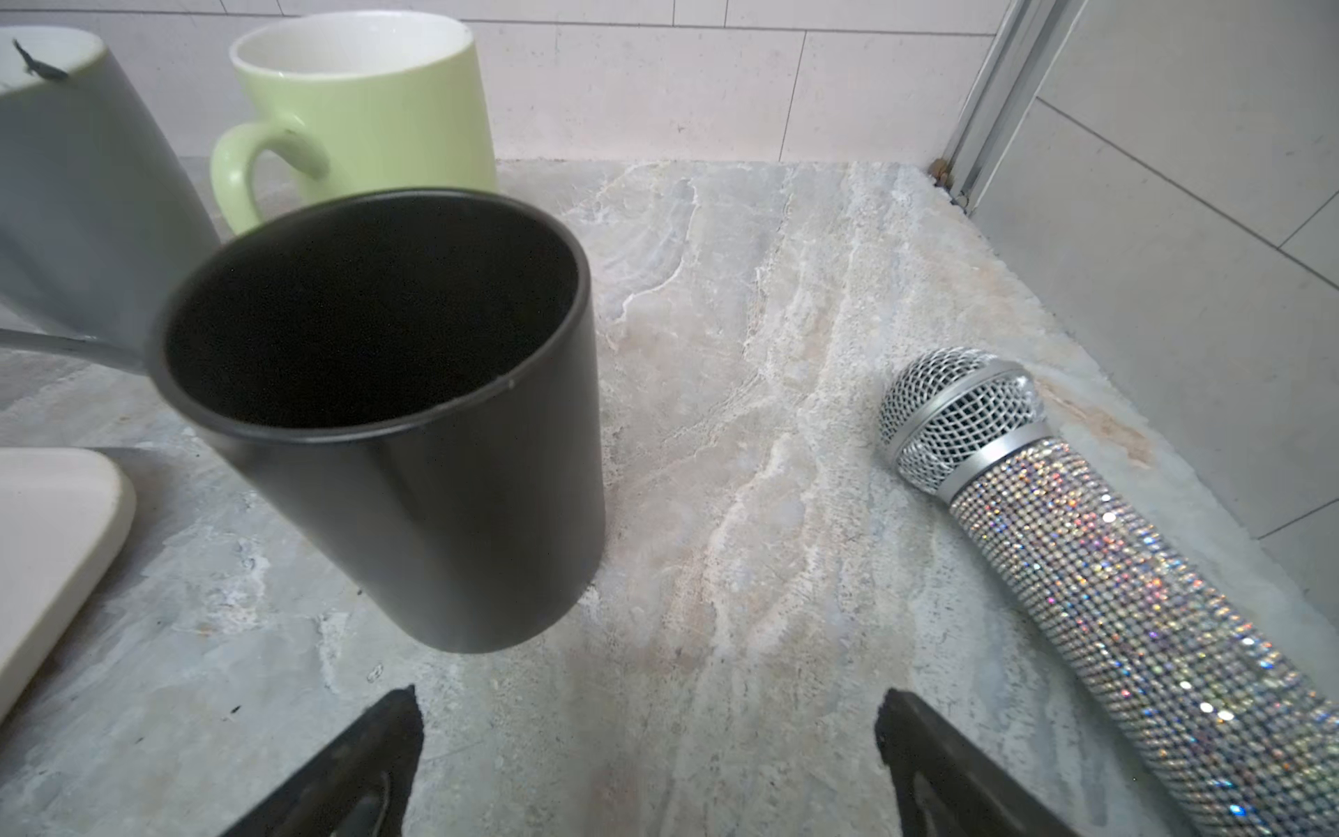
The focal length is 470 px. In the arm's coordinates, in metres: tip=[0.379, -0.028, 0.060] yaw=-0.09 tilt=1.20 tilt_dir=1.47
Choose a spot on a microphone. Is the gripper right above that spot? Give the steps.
Microphone: at (1086, 552)
Where the gripper would land: (636, 768)
Gap right in the image ≈ 0.129 m
Gap up in the image ≈ 0.043 m
Image right, in the arm's axes = (cos(yaw), sin(yaw)) = (cos(-0.09), sin(-0.09)) = (0.996, -0.090)
Image up, in the arm's axes = (-sin(yaw), cos(yaw)) = (0.090, 0.996)
Move = gap right * image right + gap up * image up = 0.129 * (0.996, -0.090) + 0.043 * (0.090, 0.996) = (0.132, 0.031) m
Goal = tip + move = (0.379, -0.028) + (0.132, 0.031) = (0.511, 0.003) m
Distance to move = sqrt(0.132^2 + 0.031^2) = 0.136 m
Lined up (within 0.02 m)? 0.136 >= 0.02, so no
